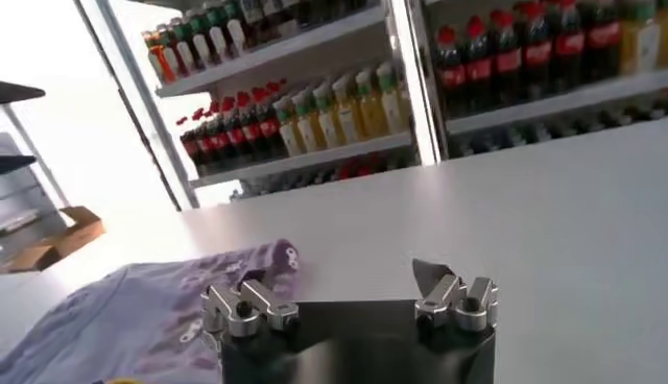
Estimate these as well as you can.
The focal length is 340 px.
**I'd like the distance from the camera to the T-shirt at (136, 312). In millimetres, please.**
370mm

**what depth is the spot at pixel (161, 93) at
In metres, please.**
1.233m

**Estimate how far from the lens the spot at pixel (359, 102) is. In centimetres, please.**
106.5cm

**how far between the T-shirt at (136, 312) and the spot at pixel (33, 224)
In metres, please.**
2.999m

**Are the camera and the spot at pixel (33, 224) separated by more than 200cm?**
Yes

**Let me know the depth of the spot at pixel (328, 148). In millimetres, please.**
1133mm

